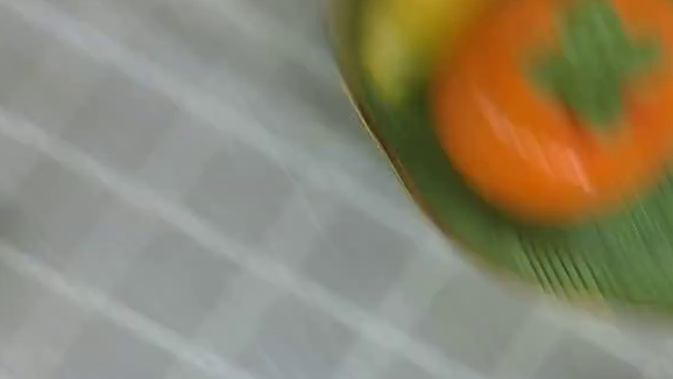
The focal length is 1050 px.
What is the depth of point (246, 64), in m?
0.347
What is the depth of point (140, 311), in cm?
33.6
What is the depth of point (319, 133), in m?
0.350
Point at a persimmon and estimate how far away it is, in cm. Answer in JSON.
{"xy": [566, 82], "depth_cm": 30.1}
